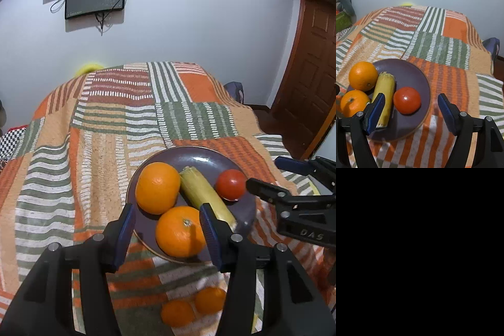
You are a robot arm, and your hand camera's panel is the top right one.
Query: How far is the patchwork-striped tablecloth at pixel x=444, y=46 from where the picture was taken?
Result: 30.7 cm
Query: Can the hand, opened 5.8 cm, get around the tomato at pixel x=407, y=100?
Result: Yes
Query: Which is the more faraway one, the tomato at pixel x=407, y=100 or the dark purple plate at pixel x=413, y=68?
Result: The dark purple plate
